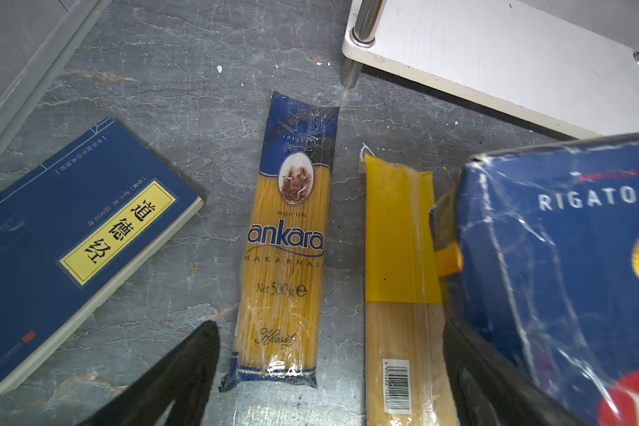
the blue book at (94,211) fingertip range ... 24.9 centimetres
